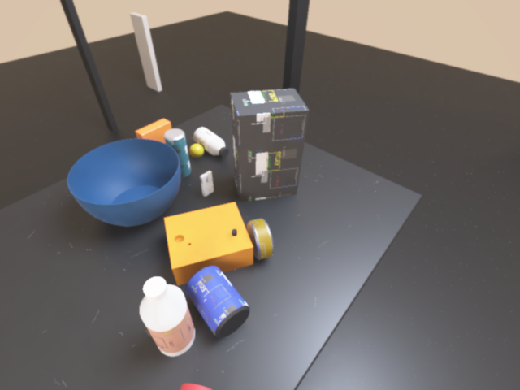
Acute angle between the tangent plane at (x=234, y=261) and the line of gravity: 0°
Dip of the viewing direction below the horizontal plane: 44°
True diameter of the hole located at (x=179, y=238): 2.1 cm
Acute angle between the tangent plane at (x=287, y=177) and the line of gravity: 0°
